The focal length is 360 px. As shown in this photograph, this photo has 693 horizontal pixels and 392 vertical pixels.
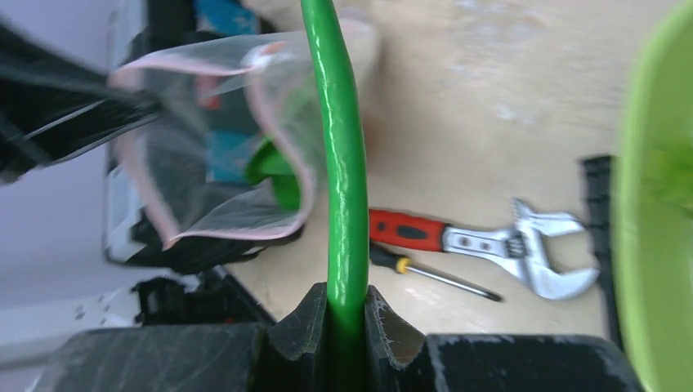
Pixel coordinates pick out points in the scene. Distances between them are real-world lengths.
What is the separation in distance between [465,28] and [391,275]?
0.274 m

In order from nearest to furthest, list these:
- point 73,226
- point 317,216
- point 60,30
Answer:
1. point 317,216
2. point 60,30
3. point 73,226

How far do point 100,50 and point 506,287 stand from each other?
0.736 meters

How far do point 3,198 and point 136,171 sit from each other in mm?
536

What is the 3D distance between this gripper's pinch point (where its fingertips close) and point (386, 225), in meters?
0.248

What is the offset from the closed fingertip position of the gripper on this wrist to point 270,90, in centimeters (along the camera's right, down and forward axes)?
(-4.7, -10.2, 6.6)

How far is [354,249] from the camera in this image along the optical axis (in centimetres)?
11.9

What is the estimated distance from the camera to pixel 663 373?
19.1cm

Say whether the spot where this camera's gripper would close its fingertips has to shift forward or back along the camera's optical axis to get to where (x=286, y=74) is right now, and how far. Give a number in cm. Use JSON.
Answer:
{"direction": "forward", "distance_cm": 6.6}

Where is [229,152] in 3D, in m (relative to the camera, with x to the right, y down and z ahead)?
(-0.146, -0.057, 0.418)

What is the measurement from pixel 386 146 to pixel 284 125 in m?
0.214

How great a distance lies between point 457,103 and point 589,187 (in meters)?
0.149

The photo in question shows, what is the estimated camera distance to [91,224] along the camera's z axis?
2.296ft

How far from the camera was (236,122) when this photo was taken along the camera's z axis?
0.430m

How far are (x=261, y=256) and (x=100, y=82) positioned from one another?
1.277 feet

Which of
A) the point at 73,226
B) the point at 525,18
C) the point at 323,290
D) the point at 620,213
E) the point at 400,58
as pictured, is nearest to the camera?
the point at 323,290

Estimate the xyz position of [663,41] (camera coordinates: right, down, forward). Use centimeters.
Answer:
(17.0, -8.7, 19.2)

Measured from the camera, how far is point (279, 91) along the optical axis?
216 mm

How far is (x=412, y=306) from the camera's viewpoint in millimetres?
376

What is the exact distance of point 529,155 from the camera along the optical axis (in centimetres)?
30.9

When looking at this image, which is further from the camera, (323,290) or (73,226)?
(73,226)

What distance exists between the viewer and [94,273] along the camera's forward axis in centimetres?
73.5

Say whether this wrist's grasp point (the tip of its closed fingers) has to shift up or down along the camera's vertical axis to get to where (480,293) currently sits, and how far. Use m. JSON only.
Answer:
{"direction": "down", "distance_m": 0.049}

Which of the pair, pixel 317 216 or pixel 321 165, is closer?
pixel 321 165

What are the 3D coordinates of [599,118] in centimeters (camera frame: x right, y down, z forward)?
(19.4, -6.5, 27.6)

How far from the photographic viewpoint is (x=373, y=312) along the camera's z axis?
10.2 centimetres

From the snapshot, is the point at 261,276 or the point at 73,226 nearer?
the point at 261,276
